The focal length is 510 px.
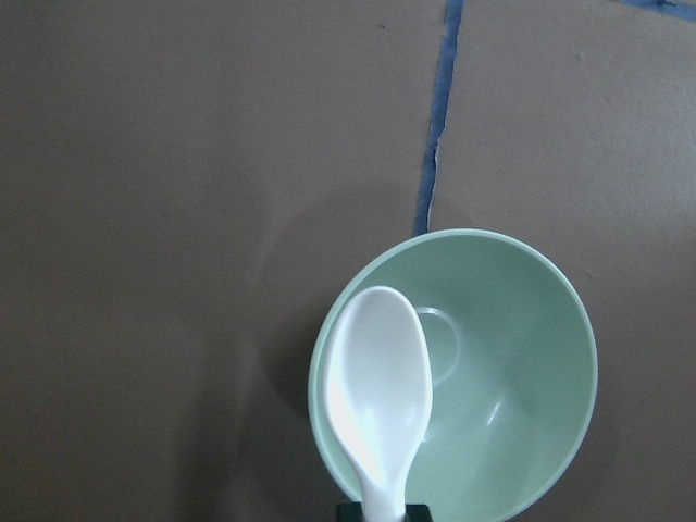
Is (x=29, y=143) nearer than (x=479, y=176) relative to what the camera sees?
Yes

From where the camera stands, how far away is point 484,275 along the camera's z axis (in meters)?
0.257

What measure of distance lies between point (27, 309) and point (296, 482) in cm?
16.1

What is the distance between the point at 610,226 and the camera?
11.87 inches

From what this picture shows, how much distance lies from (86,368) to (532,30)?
30.0cm

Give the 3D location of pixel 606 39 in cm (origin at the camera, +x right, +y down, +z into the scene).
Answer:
(15.1, -13.2, 29.6)

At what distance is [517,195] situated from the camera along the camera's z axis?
0.289 meters

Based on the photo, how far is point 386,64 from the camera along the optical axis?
272mm

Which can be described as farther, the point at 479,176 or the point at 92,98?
the point at 479,176

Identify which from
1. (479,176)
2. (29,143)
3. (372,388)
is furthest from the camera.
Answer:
(479,176)

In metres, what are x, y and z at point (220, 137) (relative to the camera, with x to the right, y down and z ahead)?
(-0.065, -0.064, 0.258)

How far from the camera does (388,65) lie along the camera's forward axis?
0.894 ft

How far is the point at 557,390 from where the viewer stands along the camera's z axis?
0.252 m

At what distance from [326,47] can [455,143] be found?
0.282ft

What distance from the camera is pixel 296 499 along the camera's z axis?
27.1cm

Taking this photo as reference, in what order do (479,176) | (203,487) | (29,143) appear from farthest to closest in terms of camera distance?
(479,176) > (203,487) > (29,143)

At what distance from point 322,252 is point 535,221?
0.125 m

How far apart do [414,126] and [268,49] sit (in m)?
0.087

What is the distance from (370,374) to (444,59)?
0.628ft

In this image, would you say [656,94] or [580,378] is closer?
[580,378]

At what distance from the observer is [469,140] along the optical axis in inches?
11.12

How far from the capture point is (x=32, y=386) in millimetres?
246

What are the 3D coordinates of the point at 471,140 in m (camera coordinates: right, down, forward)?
(0.069, -0.069, 0.283)
